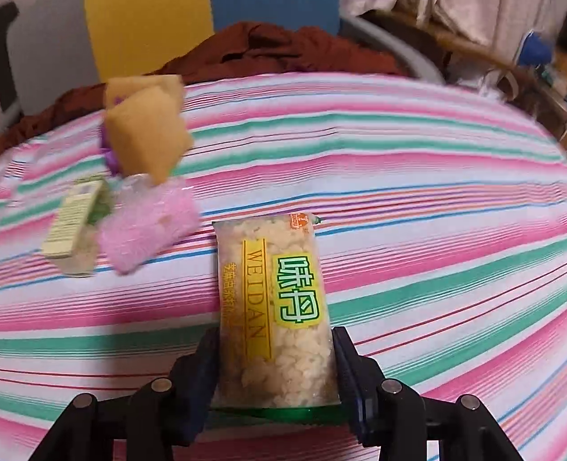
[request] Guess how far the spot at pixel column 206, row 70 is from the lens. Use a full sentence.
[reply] The distance from the camera to the spot at pixel column 206, row 70 is 33.0 cm.
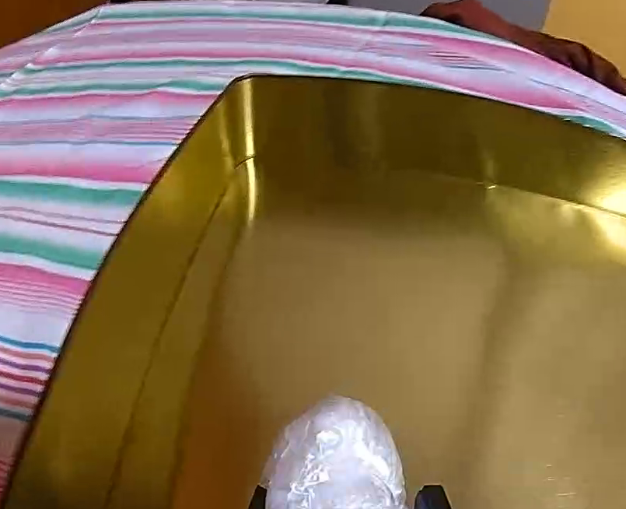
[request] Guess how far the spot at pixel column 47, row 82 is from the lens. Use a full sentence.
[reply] The distance from the camera to the spot at pixel column 47, row 82 is 36.0 cm.
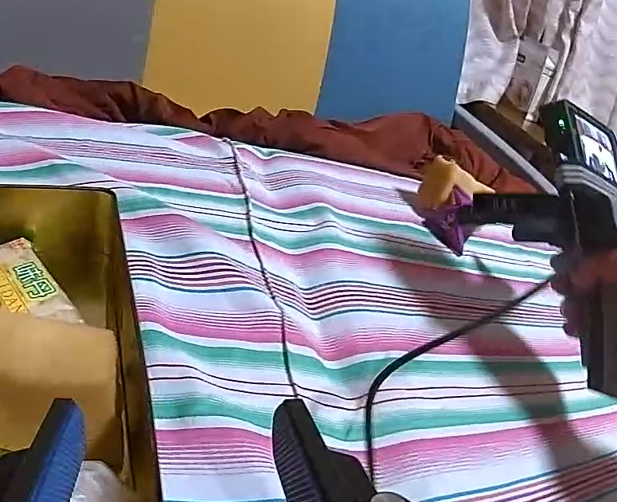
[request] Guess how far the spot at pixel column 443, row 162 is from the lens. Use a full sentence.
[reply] The distance from the camera to the spot at pixel column 443, row 162 is 50.7 cm.
